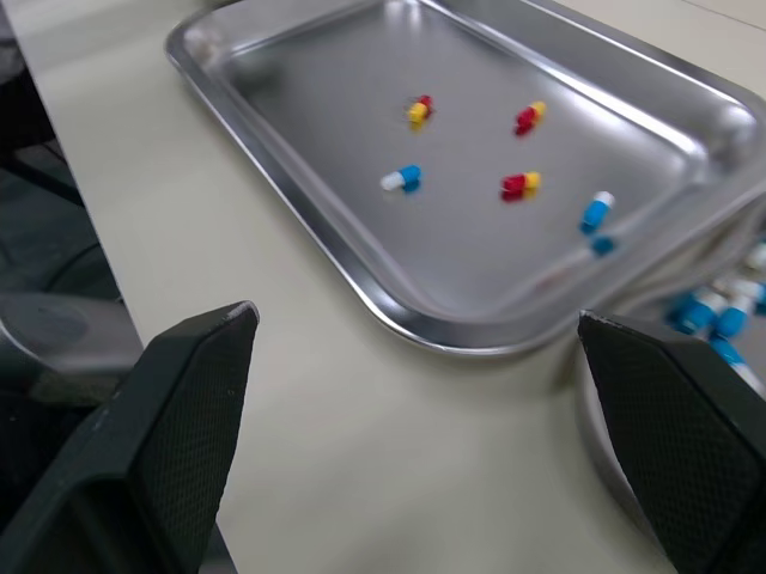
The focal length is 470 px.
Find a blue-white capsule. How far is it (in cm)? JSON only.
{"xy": [602, 202], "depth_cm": 20.7}
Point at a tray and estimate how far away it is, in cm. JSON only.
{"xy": [467, 272], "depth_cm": 20.0}
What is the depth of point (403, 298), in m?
0.164
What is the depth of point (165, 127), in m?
0.281
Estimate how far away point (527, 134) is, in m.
0.250
